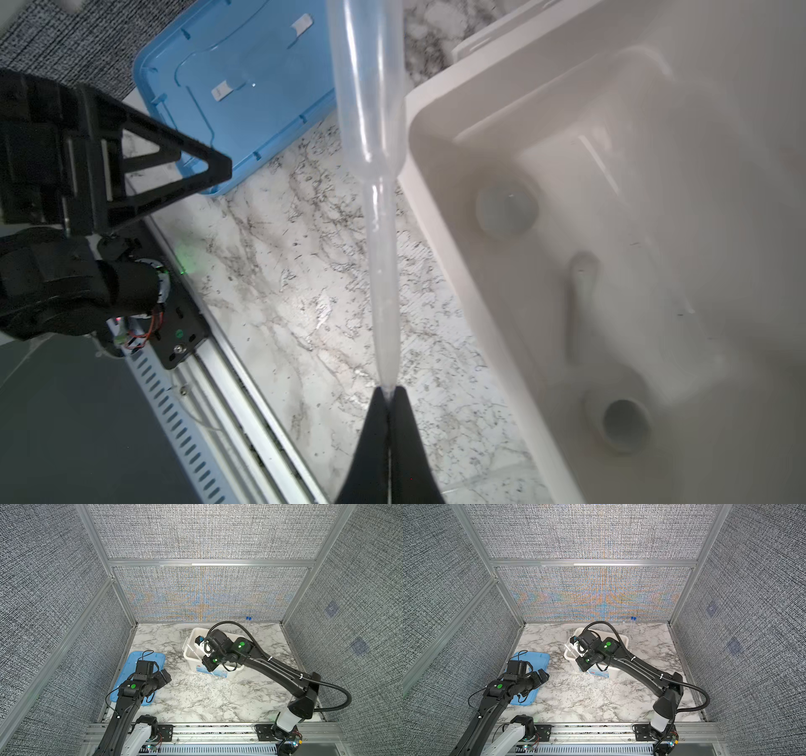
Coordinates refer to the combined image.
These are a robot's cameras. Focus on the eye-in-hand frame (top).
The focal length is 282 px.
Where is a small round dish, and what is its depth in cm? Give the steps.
Location: (506, 209)
Edge pixels: (479, 189), (529, 229)
Size in the image = sqrt((529 - 479)^2 + (229 - 189)^2) = 64 px
Actual size ≈ 7.0 cm
Depth = focal length * actual size / size in the image = 282 * 7.0 / 64 = 30.8 cm
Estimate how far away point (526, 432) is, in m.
0.14
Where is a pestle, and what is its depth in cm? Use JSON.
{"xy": [579, 296], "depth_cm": 30.1}
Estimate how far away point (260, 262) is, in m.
0.36
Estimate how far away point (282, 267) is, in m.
0.35
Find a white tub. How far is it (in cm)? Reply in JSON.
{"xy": [435, 144], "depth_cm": 20.7}
